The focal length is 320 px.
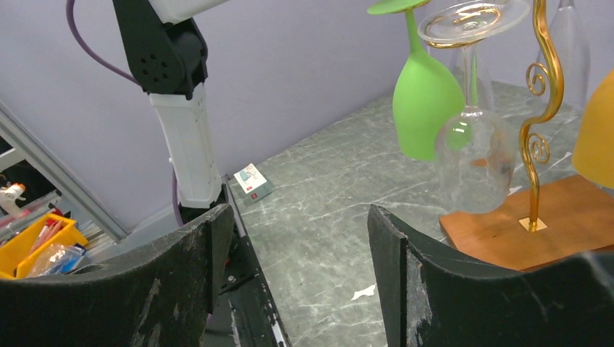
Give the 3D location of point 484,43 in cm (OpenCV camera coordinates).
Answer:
(42.4, -32.0, 77.1)

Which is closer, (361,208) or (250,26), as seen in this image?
(361,208)

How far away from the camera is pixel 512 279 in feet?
0.138

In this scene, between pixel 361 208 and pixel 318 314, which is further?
pixel 361 208

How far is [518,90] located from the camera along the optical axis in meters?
0.711

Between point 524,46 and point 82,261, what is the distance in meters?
1.139

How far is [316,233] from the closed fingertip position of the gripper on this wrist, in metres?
0.437

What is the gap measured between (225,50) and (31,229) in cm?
68.1

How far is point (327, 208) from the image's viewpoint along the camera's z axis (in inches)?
24.32

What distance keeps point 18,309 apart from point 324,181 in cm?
65.1

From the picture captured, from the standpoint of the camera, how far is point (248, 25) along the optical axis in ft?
2.382

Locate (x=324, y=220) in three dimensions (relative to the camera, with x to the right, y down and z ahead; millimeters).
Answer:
(23, 92, 593)

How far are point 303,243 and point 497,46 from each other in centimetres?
65.1

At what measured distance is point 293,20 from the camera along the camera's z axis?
76.2 centimetres

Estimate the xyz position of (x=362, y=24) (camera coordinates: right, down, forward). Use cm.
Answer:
(13.3, -39.4, 83.7)

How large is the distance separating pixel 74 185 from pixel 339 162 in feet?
1.974

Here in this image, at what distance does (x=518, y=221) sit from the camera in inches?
16.96

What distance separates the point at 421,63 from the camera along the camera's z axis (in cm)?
32.2

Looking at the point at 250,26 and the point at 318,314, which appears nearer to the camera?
the point at 318,314

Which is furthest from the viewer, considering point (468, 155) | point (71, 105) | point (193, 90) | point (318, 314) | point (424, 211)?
point (71, 105)

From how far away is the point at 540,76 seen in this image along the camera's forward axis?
0.305 meters

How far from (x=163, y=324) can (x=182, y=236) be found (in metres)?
0.027

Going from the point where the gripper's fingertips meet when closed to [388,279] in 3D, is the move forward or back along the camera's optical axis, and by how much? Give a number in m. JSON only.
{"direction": "back", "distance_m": 0.041}

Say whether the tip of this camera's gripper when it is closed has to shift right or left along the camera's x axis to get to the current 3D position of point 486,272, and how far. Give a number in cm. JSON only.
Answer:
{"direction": "right", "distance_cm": 4.2}

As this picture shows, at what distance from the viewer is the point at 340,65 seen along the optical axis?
0.859 metres

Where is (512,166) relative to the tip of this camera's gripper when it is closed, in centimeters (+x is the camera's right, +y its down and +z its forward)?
(18.3, -2.4, 12.7)

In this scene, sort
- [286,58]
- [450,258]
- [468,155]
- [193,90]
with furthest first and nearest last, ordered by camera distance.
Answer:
[286,58] → [193,90] → [468,155] → [450,258]
